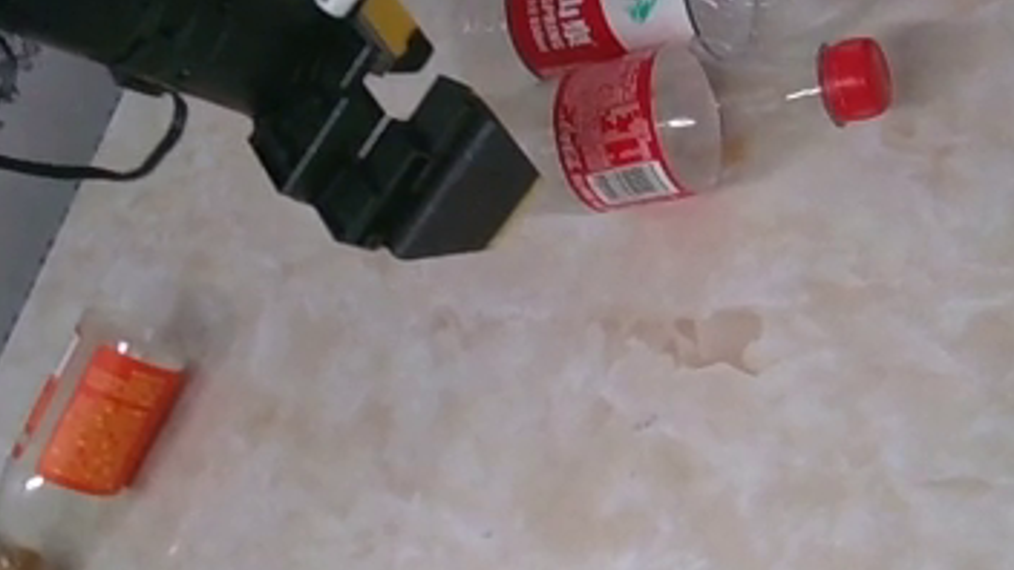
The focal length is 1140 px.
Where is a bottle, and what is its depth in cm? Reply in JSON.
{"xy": [102, 407], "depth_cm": 57.1}
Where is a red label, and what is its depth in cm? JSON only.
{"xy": [609, 133], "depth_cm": 44.3}
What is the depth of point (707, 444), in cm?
43.6
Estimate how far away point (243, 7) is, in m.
0.347
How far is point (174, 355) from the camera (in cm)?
61.2
